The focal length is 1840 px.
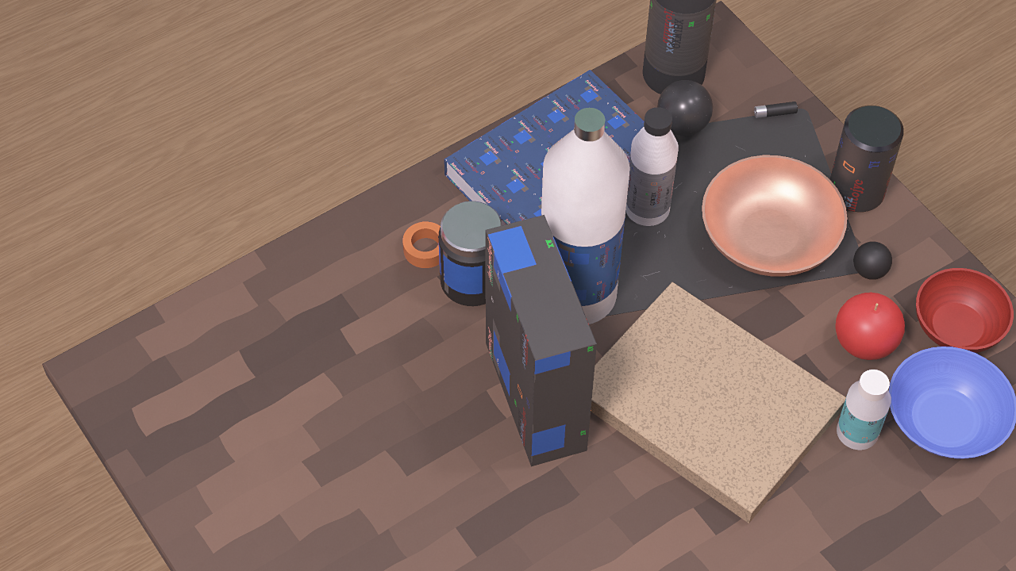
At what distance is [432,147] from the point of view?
3274 millimetres

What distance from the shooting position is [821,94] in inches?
131.72

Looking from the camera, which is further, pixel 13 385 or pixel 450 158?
pixel 13 385

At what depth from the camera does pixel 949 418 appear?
197.1 cm

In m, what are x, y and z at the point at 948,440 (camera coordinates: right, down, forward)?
(0.469, 0.165, 1.956)

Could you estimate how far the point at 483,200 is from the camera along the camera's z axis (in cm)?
209.0

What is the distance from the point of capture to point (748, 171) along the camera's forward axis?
83.43 inches

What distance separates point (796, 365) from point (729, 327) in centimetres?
8.3

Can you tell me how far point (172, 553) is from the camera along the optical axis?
1.88 meters

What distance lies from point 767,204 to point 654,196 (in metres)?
0.15

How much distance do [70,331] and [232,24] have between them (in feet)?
2.31

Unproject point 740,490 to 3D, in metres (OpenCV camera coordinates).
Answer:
(0.239, 0.212, 1.897)

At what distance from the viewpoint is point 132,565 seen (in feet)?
9.28

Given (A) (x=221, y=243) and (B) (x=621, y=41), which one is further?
(B) (x=621, y=41)

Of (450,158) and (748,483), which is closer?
(748,483)

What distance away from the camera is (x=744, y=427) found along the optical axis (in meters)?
1.94

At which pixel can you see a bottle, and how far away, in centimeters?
(864, 411), 189.1 centimeters

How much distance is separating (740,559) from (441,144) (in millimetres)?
1533
